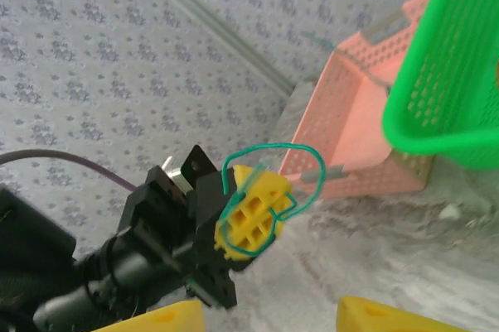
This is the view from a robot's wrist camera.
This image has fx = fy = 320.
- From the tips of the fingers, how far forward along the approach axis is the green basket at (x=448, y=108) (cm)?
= 30.3
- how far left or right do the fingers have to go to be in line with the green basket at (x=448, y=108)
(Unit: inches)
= right 8.2
